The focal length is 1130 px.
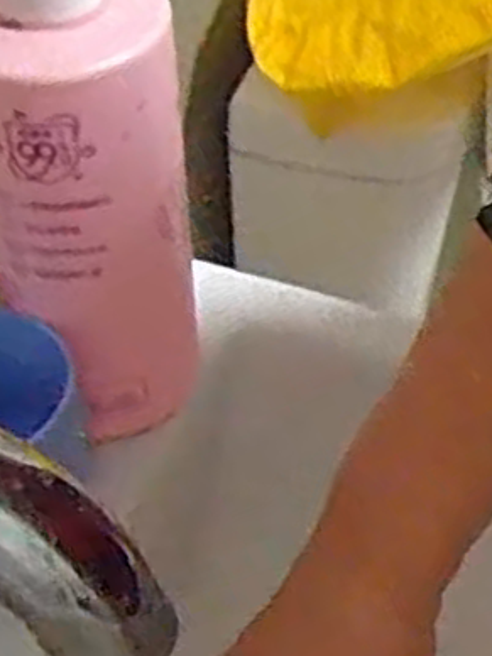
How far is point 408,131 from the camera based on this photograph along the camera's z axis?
0.722m

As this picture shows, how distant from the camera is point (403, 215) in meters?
0.758

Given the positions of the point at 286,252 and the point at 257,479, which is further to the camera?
the point at 286,252

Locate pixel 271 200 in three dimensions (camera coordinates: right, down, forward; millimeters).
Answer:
(18, -88, 774)

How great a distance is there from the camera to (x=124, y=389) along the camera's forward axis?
473 mm

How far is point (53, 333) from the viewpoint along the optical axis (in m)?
0.452

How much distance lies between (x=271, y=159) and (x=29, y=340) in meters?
0.340

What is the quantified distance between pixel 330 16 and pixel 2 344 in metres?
0.325

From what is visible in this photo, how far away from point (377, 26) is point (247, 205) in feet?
0.602

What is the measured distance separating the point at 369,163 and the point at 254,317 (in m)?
0.235

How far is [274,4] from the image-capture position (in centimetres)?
67.7

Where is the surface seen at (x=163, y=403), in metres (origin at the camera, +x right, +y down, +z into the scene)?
(-0.035, 0.032, 0.487)

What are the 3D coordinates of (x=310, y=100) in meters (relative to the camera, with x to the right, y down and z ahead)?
(0.039, -0.137, 0.673)

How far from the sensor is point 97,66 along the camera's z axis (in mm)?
363

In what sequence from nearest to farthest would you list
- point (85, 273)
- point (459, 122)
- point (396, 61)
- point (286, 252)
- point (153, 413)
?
point (85, 273) → point (153, 413) → point (396, 61) → point (459, 122) → point (286, 252)

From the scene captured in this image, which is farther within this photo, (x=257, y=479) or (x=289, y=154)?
(x=289, y=154)

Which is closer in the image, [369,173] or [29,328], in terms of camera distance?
[29,328]

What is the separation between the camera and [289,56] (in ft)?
2.202

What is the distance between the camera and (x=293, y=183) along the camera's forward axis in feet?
2.505

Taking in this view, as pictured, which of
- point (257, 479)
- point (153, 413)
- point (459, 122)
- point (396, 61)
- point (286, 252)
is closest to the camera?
point (153, 413)

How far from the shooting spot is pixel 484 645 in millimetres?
498

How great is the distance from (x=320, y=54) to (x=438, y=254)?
0.174m

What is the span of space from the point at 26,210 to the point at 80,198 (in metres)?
0.022
